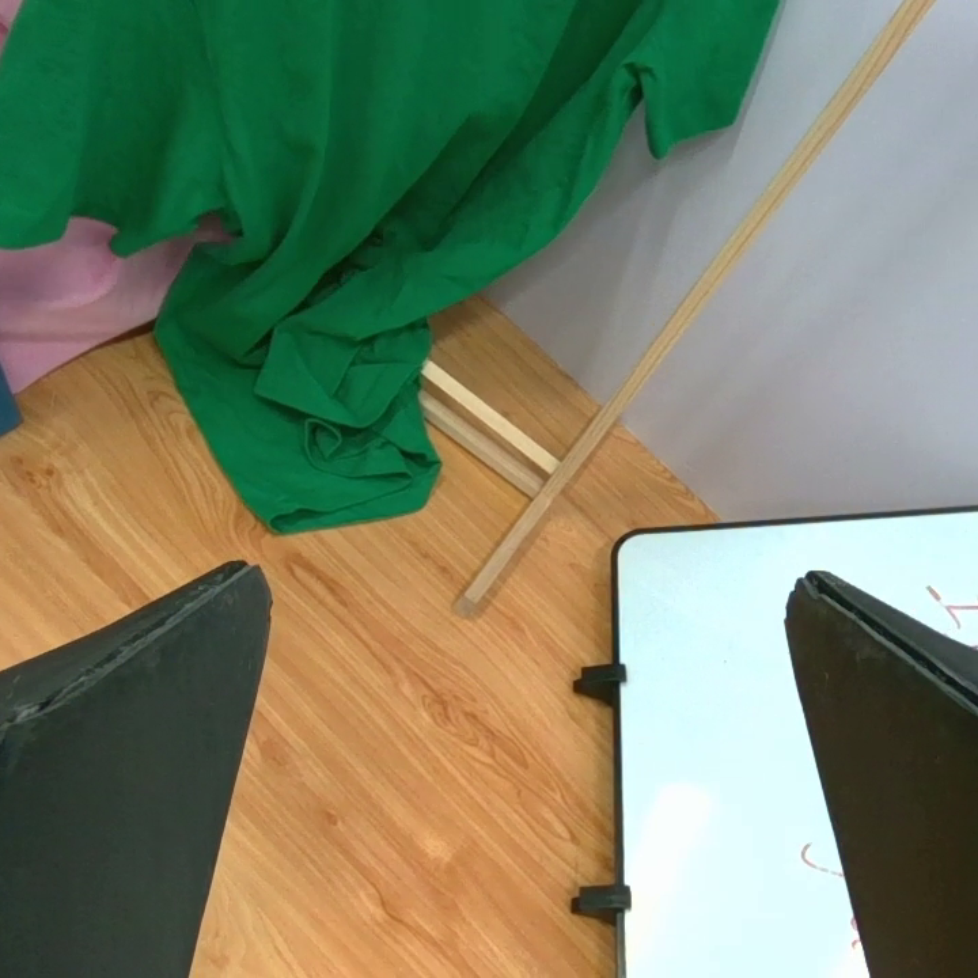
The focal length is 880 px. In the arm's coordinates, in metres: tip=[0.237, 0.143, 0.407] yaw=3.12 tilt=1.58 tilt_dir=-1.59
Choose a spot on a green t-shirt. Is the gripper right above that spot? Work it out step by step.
Green t-shirt: pixel (386, 131)
Spot straight below the gripper: below the image
Gap right in the image: about -0.021 m
Gap up in the image: about 0.417 m
Image right, in the arm's axes = (cos(yaw), sin(yaw)) = (cos(3.12), sin(3.12)) = (-1.000, 0.022)
Image up, in the arm's axes = (-sin(yaw), cos(yaw)) = (-0.022, -1.000)
Move = gap right * image right + gap up * image up = -0.021 * (-1.000, 0.022) + 0.417 * (-0.022, -1.000) = (0.012, -0.417) m
Target = tip + move = (0.237, 0.143) + (0.012, -0.417) = (0.249, -0.274) m
Distance to move = sqrt(0.012^2 + (-0.417)^2) = 0.417 m
Lined up (within 0.02 m)? 0.417 >= 0.02, so no
